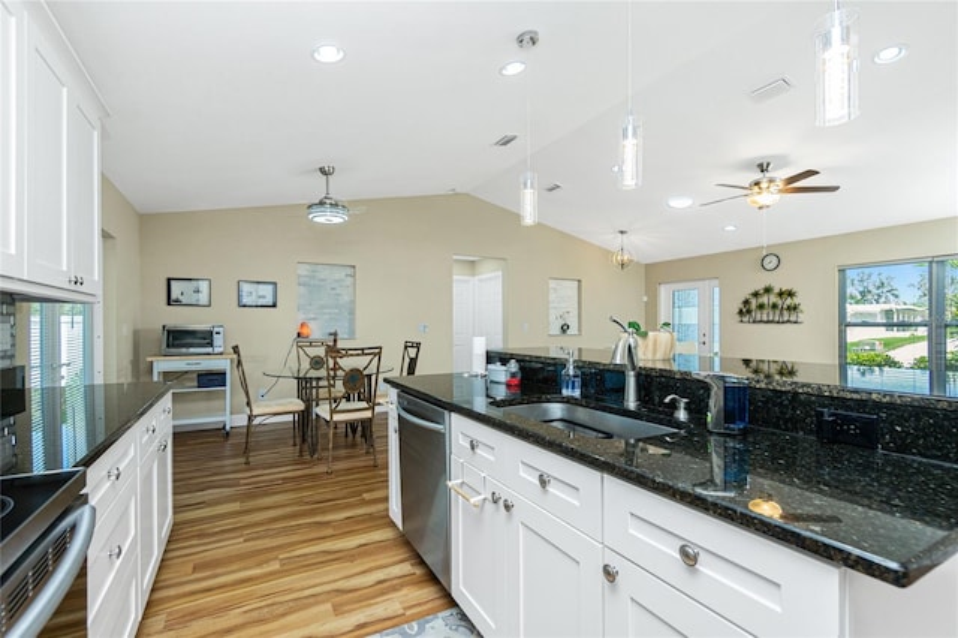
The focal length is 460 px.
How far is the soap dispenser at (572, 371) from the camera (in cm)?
216.0
